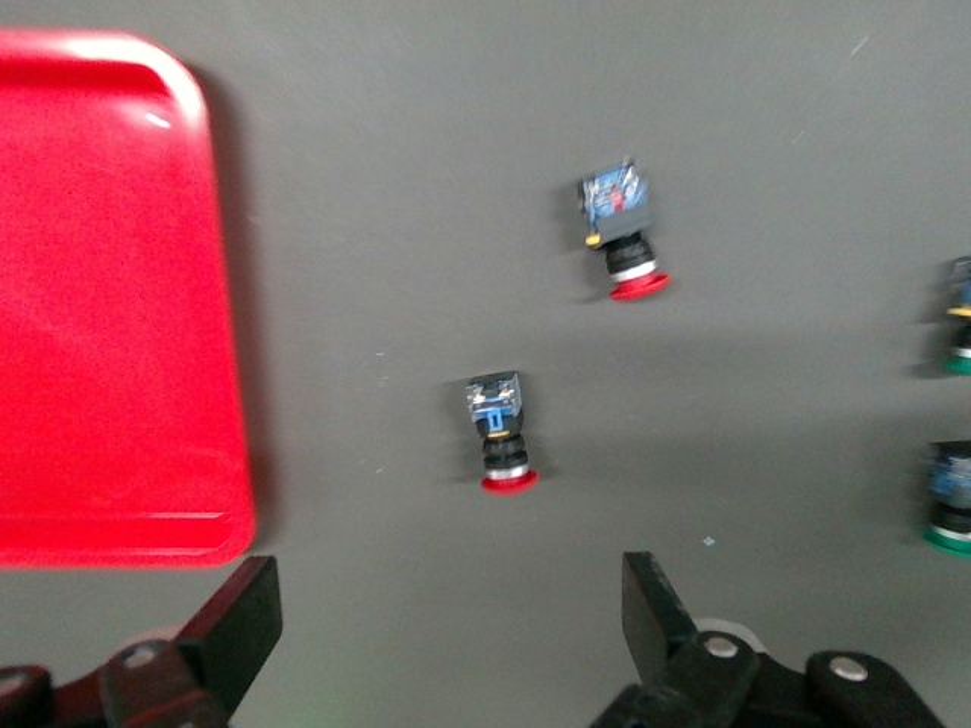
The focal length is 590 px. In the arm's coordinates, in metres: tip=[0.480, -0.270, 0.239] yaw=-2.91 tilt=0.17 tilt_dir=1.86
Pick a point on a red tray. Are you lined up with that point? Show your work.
Red tray: pixel (123, 451)
Going straight down, the gripper lands at: (470, 369)
Error right in the image ≈ -0.247 m
Error up in the image ≈ -0.054 m
Image right, in the arm's axes = (cos(yaw), sin(yaw)) = (cos(-2.91), sin(-2.91)) = (-0.973, -0.230)
Image up, in the arm's axes = (-sin(yaw), cos(yaw)) = (0.230, -0.973)
Move = error right × image right + error up × image up = -0.247 × (-0.973, -0.230) + (-0.054) × (0.230, -0.973) = (0.228, 0.109) m
Target = tip + move = (0.480, -0.270) + (0.228, 0.109) = (0.708, -0.161) m
Distance to move = √(0.228² + 0.109²) = 0.253 m
Lined up (within 0.02 m)? 0.253 ≥ 0.02, so no
